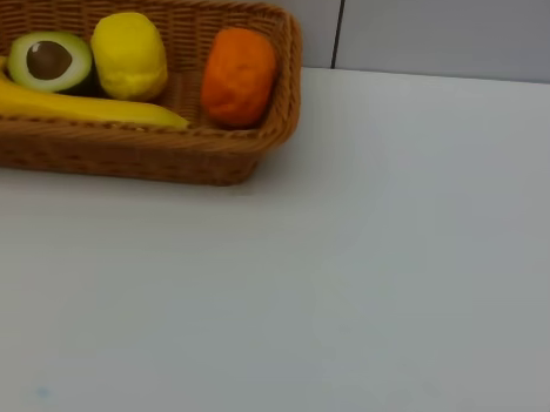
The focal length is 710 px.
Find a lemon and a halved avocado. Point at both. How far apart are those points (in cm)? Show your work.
Lemon: at (127, 44), depth ≈ 55.1 cm
Halved avocado: at (49, 61), depth ≈ 55.8 cm
Offset in the image plane ≈ 6.3 cm
Depth offset = 55.8 - 55.1 = 0.7 cm
Distance = √(offset in the image plane² + depth offset²) = √(6.3² + 0.7²) = 6.3 cm
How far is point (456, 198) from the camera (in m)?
0.562
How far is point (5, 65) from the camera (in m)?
0.592
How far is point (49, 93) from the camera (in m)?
0.550
